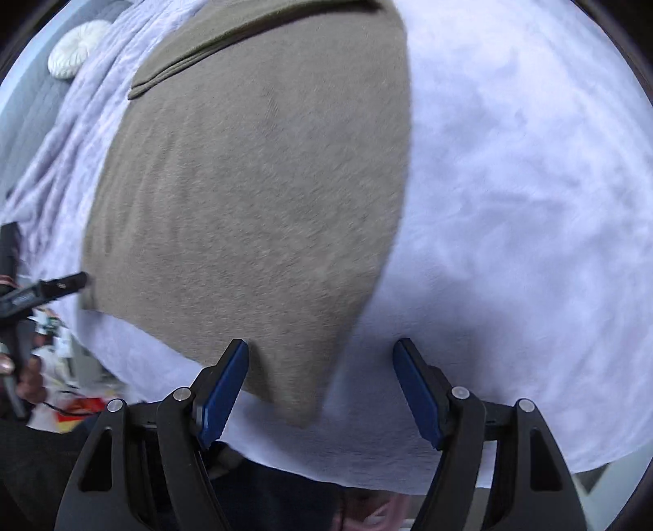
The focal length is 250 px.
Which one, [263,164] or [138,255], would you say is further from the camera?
[138,255]

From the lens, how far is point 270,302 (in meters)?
0.143

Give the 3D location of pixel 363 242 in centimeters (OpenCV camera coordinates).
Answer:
(2.3, -1.9, 12.8)

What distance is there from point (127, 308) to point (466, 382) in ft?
0.939

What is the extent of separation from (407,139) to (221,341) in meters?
0.172

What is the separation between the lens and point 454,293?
0.112m

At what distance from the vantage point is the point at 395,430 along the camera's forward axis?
12.1 centimetres

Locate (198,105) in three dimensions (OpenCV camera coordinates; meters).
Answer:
(-0.120, -0.170, 0.182)

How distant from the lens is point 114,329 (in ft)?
0.684

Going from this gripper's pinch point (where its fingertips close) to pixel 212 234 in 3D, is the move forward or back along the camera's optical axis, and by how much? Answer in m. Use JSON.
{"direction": "forward", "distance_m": 0.029}

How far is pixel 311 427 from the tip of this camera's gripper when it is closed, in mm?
58

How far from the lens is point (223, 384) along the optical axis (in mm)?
86

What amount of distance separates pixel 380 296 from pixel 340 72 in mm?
157

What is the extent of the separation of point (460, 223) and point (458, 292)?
0.035m

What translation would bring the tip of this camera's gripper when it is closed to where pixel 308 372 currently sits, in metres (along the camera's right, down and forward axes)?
(-0.008, 0.017, 0.007)

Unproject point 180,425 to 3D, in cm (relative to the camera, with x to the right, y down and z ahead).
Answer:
(-4.2, 4.4, 5.7)

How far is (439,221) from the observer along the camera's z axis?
0.115 m

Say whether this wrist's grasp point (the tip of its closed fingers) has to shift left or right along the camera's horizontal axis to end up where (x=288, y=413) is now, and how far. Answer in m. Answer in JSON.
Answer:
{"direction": "left", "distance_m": 0.021}

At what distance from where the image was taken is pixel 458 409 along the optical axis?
6.3 centimetres

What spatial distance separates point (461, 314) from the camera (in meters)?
0.111

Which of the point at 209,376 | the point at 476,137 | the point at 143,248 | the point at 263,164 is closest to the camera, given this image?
the point at 209,376

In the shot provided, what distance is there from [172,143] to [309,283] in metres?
0.202

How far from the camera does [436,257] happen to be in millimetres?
114

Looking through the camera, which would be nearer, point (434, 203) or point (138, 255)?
point (434, 203)

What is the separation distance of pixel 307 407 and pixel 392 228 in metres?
0.113

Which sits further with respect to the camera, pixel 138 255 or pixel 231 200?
pixel 138 255

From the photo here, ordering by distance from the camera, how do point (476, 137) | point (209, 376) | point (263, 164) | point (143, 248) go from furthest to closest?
point (143, 248), point (263, 164), point (476, 137), point (209, 376)
